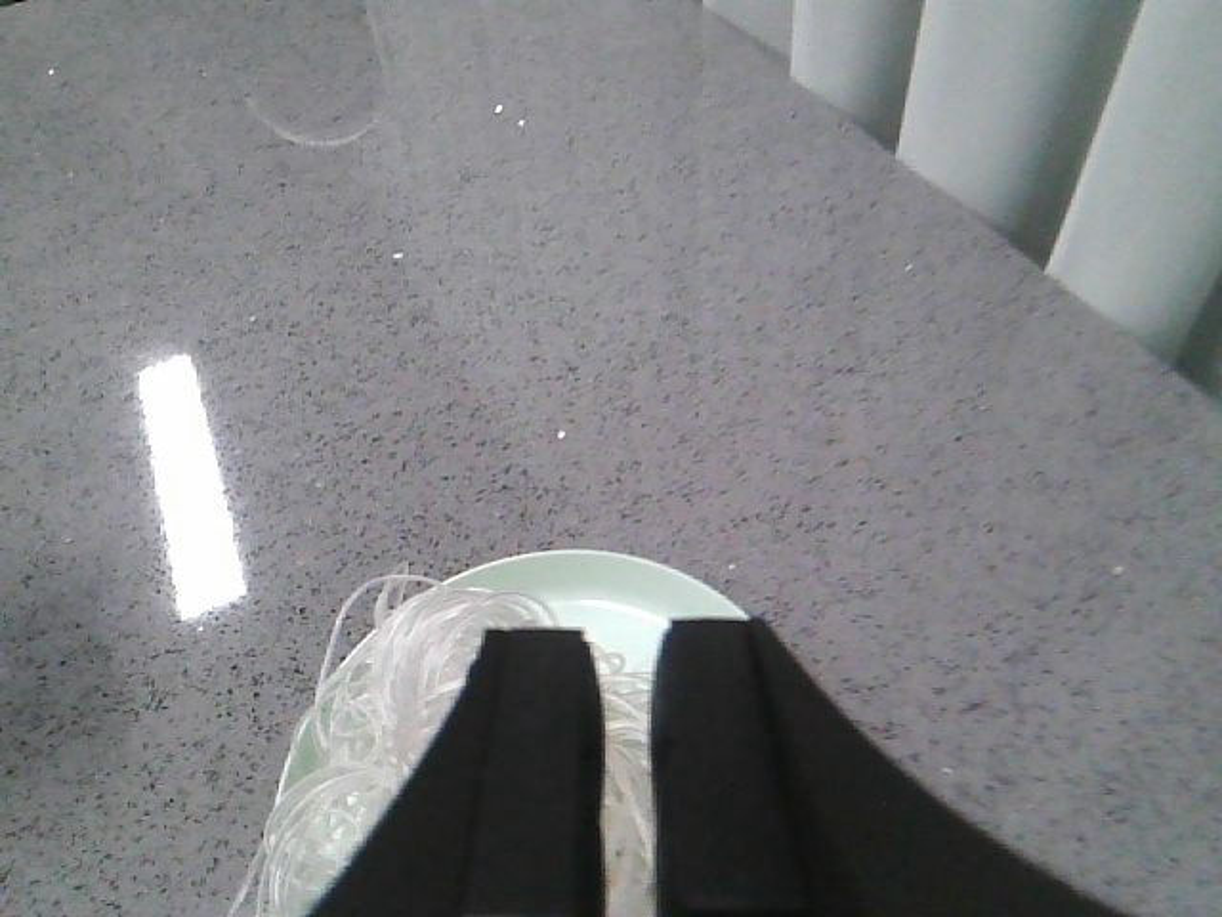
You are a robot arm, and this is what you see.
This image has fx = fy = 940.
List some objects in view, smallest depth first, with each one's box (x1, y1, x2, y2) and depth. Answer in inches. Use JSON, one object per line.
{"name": "white string bundle", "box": [229, 573, 655, 917], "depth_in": 13.7}
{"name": "pale green plate", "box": [277, 550, 747, 797], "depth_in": 14.7}

